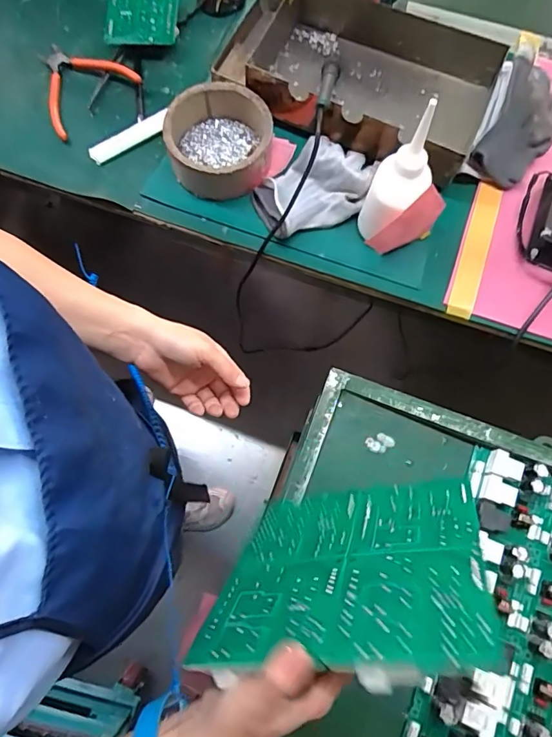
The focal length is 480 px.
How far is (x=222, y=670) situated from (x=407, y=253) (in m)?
0.462

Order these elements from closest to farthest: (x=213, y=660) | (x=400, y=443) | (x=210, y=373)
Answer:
(x=213, y=660) < (x=210, y=373) < (x=400, y=443)

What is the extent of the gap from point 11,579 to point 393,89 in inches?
26.44

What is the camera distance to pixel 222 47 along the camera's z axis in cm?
64.3

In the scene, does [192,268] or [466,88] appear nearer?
[466,88]

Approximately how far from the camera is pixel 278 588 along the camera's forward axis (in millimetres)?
330

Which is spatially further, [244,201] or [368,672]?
[244,201]

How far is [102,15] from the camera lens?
2.087 ft

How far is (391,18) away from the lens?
57.6cm

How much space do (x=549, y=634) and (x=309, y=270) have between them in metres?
0.456

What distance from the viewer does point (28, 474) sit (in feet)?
0.807

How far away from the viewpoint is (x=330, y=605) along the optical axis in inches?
11.81

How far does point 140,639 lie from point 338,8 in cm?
122.4

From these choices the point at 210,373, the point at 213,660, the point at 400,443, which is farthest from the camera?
the point at 400,443

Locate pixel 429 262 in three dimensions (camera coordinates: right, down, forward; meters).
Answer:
(0.180, -0.124, 0.559)

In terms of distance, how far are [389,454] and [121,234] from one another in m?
1.115

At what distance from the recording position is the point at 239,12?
2.141 feet

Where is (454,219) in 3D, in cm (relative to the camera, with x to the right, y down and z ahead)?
(21.8, -18.1, 58.0)

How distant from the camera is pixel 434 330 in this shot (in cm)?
124.8

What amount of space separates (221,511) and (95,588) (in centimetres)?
90.5

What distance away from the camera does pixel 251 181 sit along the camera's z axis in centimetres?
56.3

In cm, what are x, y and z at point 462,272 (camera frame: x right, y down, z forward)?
(21.6, -11.1, 55.2)

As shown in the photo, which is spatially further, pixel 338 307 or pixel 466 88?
pixel 338 307
